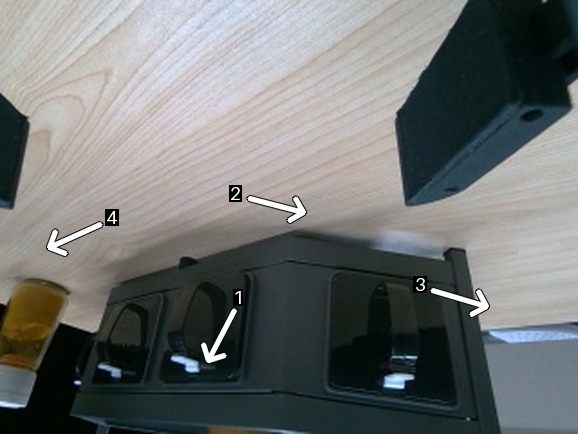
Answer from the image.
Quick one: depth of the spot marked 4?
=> 415 millimeters
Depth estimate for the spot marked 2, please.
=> 327 millimeters
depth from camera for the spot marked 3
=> 468 millimeters
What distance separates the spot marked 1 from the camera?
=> 309 millimeters
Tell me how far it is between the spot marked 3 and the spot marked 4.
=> 499 millimeters
